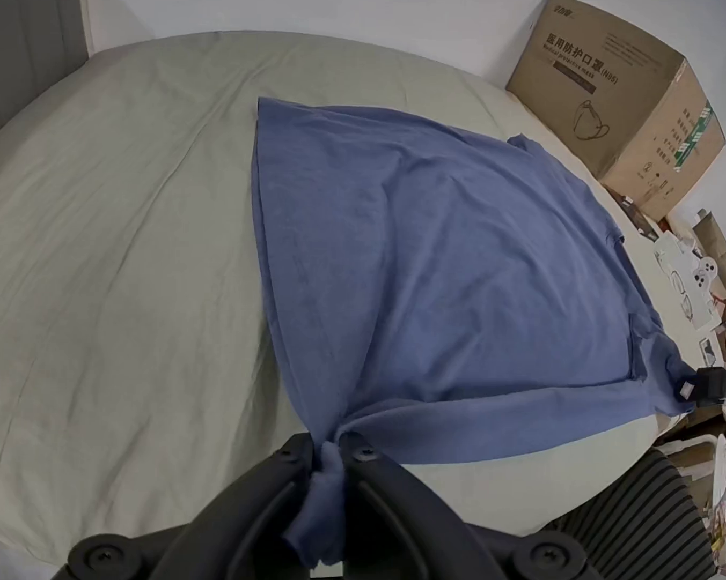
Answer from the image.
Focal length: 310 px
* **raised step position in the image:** no raised step visible
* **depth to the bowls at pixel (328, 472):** not found
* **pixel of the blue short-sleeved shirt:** (434, 255)
